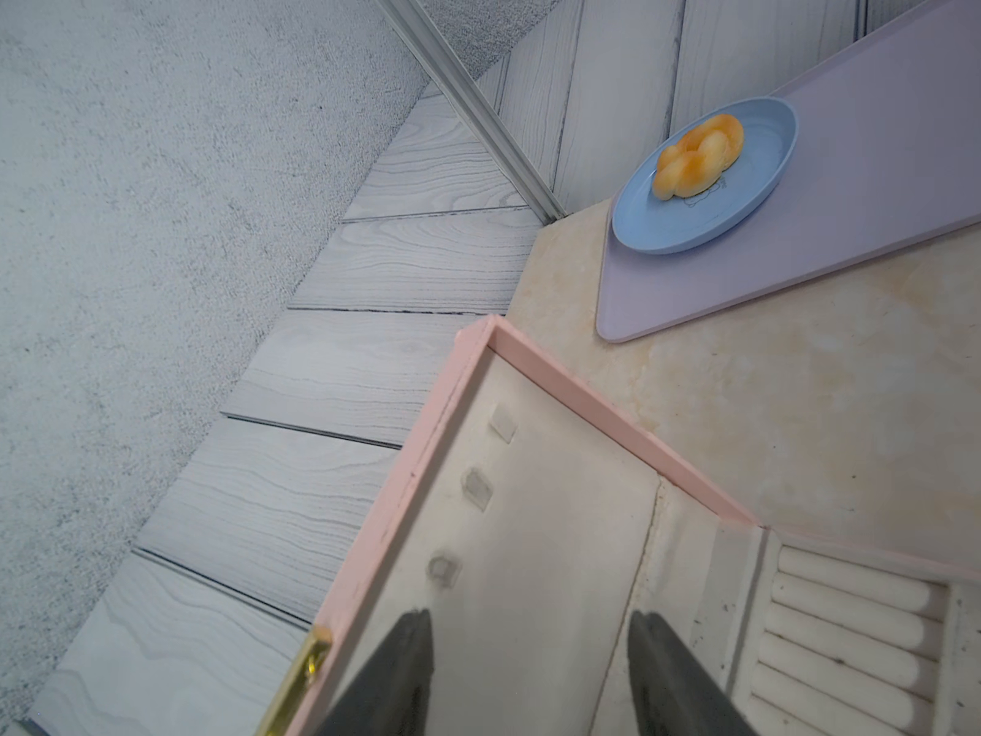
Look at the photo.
the plate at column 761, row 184 gripper-relative location: 235 millimetres right, 72 millimetres up, 368 millimetres forward
